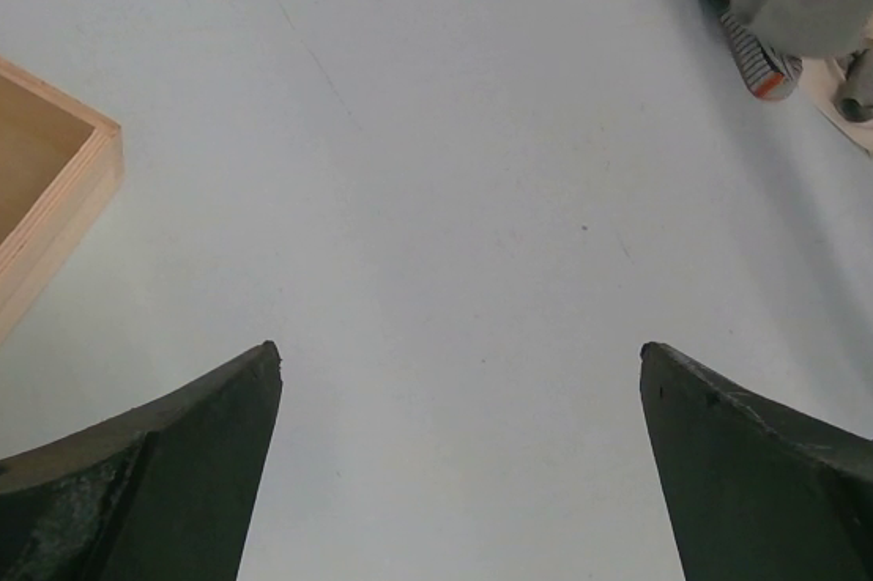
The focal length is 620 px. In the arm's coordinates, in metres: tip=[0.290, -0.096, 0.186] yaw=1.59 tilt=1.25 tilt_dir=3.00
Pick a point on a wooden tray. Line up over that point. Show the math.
Wooden tray: at (37, 155)
Where the gripper would land: (306, 429)
Error right in the image ~ -0.131 m
Error up in the image ~ 0.113 m
Image right, in the arm's axes = (cos(yaw), sin(yaw)) = (cos(1.59), sin(1.59)) = (-0.019, 1.000)
Image up, in the arm's axes = (-sin(yaw), cos(yaw)) = (-1.000, -0.019)
Move = error right * image right + error up * image up = -0.131 * (-0.019, 1.000) + 0.113 * (-1.000, -0.019) = (-0.111, -0.133) m
New position = tip + move = (0.290, -0.096) + (-0.111, -0.133) = (0.179, -0.229) m
Length of the move = sqrt((-0.111)**2 + (-0.133)**2) = 0.173 m
Already lined up (within 0.02 m)? 0.173 >= 0.02, so no
